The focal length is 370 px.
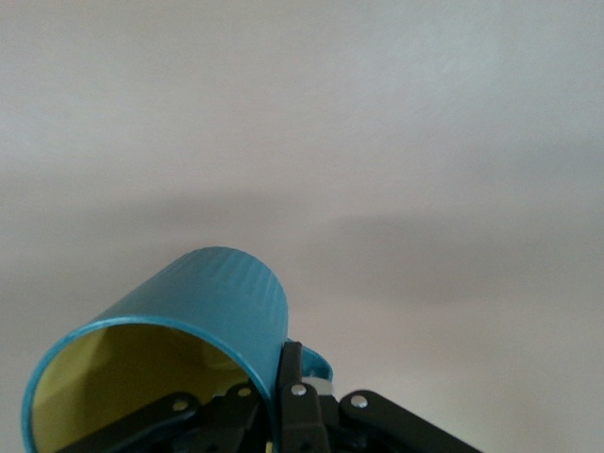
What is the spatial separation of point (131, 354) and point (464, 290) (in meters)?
0.288

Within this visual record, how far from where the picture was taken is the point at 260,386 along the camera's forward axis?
118mm

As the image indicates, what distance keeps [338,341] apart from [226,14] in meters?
0.304

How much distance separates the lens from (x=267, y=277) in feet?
0.727

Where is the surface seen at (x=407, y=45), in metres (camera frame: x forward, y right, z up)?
(0.291, 0.083, 0.146)

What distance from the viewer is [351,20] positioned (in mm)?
287

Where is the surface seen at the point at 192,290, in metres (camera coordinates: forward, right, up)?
(0.146, -0.045, -0.025)

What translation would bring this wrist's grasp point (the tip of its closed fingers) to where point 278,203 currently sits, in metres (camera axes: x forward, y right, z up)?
(0.160, -0.012, 0.081)

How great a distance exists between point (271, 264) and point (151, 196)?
12.2 centimetres

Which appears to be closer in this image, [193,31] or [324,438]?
[324,438]

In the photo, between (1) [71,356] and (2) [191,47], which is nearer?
(1) [71,356]

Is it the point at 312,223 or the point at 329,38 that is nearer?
the point at 329,38

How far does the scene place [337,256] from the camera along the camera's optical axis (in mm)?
336

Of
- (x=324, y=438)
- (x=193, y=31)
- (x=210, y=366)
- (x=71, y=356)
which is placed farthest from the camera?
(x=193, y=31)

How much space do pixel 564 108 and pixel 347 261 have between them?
22.5cm

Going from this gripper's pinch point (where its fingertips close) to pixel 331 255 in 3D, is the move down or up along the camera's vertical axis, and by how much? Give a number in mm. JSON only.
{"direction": "up", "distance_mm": 35}

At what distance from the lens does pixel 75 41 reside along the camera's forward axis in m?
0.290

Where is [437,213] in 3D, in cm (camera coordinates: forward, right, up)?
(32.6, 11.9, 1.3)

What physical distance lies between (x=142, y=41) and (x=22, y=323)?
0.949 feet

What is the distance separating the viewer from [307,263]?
0.338 metres

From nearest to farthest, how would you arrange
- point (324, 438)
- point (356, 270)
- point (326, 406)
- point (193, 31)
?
1. point (324, 438)
2. point (326, 406)
3. point (193, 31)
4. point (356, 270)

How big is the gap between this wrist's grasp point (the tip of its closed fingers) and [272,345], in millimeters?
23

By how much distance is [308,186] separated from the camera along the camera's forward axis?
1.050ft

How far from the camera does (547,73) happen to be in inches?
11.68

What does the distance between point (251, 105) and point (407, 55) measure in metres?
0.133

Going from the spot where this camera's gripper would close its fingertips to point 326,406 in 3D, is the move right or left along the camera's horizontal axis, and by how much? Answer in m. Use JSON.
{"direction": "right", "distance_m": 0.018}

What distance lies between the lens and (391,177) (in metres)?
0.318
